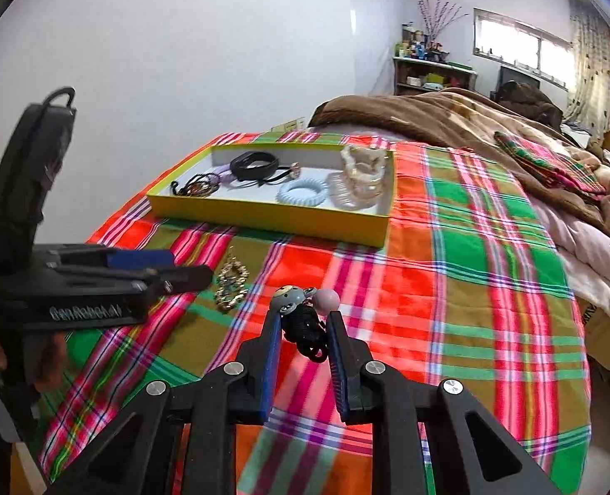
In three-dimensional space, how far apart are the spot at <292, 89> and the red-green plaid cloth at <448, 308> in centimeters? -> 134.0 cm
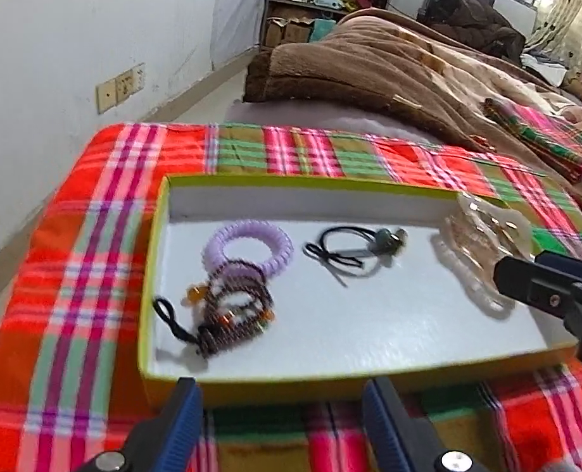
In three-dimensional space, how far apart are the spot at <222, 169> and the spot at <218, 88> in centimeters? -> 165.7 cm
